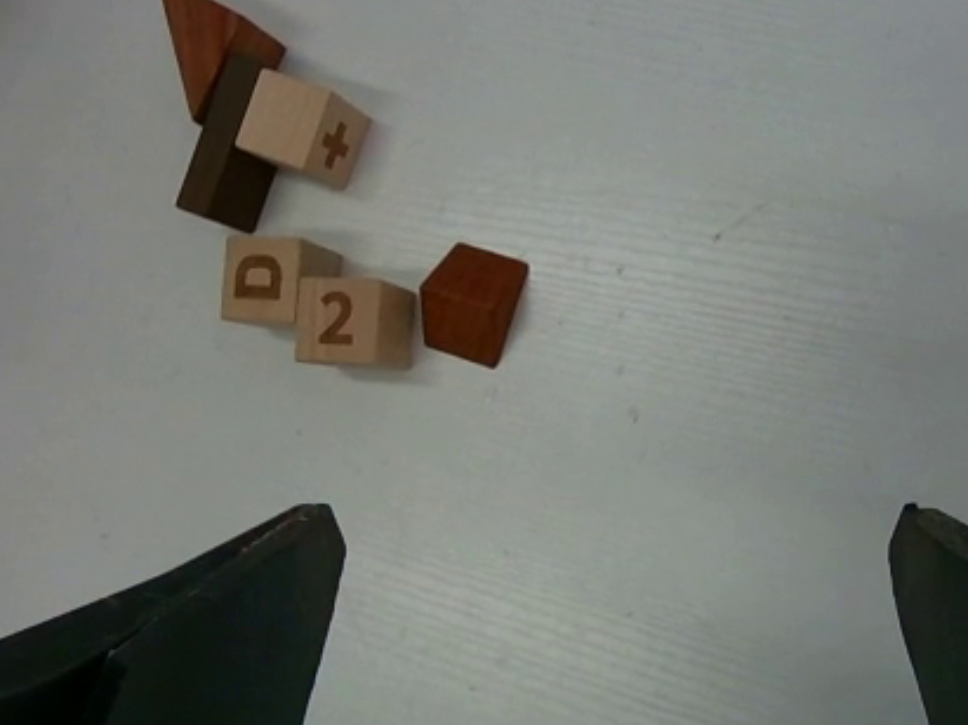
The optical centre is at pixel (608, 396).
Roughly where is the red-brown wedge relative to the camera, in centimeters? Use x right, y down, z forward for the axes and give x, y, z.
(-14.8, -13.3, 33.0)
